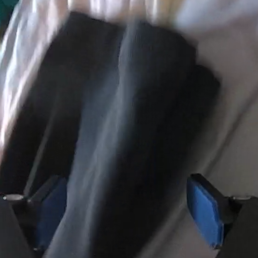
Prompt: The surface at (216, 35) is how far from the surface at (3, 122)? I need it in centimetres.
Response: Roughly 39.7 centimeters.

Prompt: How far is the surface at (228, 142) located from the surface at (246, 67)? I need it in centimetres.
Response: Around 4.4 centimeters.

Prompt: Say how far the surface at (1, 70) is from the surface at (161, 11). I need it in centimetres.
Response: That's roughly 38.3 centimeters.

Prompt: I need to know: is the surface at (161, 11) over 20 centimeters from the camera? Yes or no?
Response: Yes

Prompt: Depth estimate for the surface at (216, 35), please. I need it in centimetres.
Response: That's 21.5 centimeters.

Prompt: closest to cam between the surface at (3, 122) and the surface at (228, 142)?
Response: The surface at (228, 142) sits closer.

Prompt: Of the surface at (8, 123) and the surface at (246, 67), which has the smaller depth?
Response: the surface at (246, 67)

